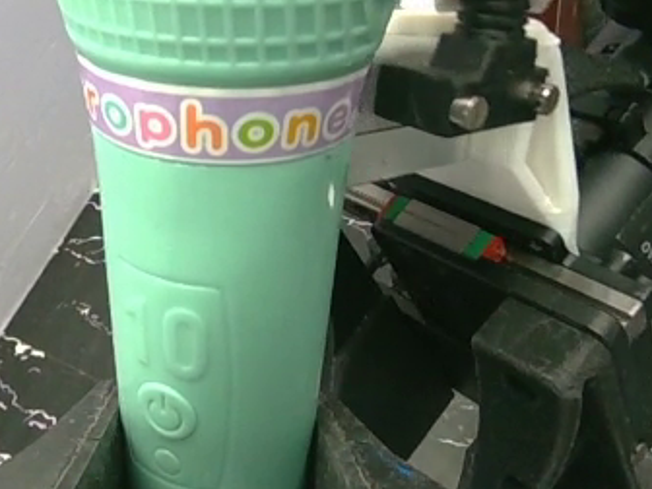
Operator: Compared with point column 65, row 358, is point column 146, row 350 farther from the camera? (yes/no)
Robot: no
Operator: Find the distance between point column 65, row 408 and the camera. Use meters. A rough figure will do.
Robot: 0.49 metres
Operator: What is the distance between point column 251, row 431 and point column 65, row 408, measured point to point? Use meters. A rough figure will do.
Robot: 0.42 metres
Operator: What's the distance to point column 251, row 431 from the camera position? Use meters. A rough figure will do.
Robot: 0.11 metres
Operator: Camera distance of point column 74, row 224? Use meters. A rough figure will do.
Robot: 0.57 metres
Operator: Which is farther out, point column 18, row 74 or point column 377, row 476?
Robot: point column 18, row 74
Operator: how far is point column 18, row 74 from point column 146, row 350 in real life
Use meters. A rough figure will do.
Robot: 0.45 metres
